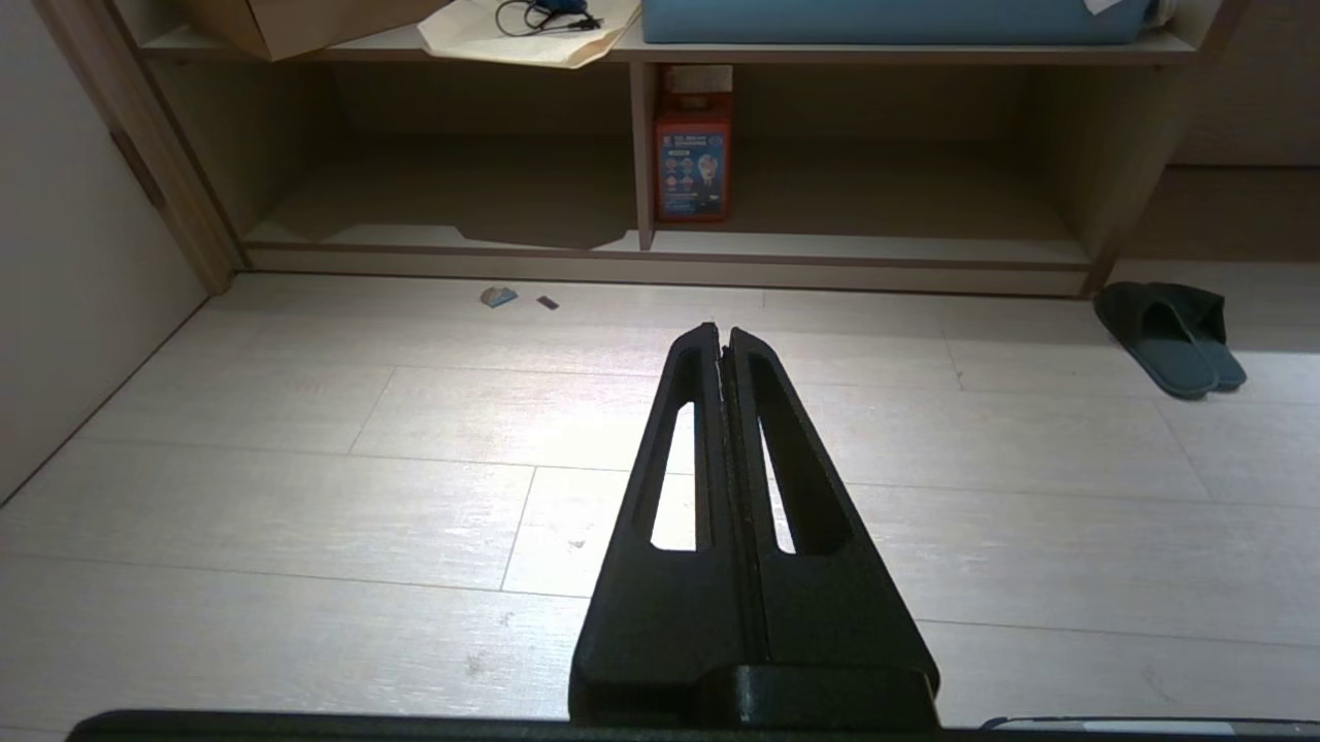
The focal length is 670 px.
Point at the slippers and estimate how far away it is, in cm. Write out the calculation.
Pixel: (1170, 326)
Edge pixels: (1126, 351), (1224, 322)
Apparent span = sqrt((1224 - 1126)^2 + (351 - 322)^2) = 102 px
Physical span ≈ 17.2 cm
Distance = focal length * physical span / apparent span = 670 * 17.2 / 102 = 113.0 cm
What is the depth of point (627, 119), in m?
1.546
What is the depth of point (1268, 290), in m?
1.221
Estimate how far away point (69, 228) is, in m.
1.025
